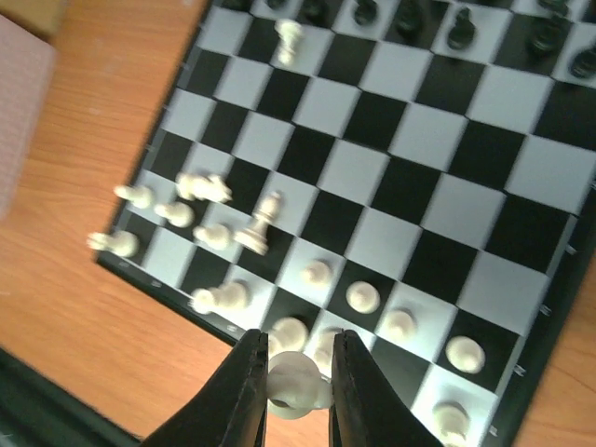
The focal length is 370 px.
Which is nearer to us in this shot, the point at column 455, row 105 or the point at column 218, row 391? the point at column 218, row 391
From the camera's point of view, how much farther is the point at column 87, row 220 than the point at column 391, row 324? [m] A rough figure will do. 0.11 m
Distance of the point at column 87, row 220 relative to the point at column 391, row 324? [m] A rough figure will do. 0.25 m
What's the depth of the point at column 426, row 296 in this frame? [m] A rough figure will do. 0.19 m
What depth does the camera see the point at column 521, row 187 at? [m] A rough figure will do. 0.18 m
how far away is the point at column 174, row 350 from the point at column 521, row 187
[m] A rough figure will do. 0.24 m
What's the length of the vector from the point at column 455, row 105 to the point at column 426, row 296? [m] A rough figure will do. 0.11 m
I'd like the distance from the camera to the point at column 174, row 350. [m] A rough figure will do. 0.25 m
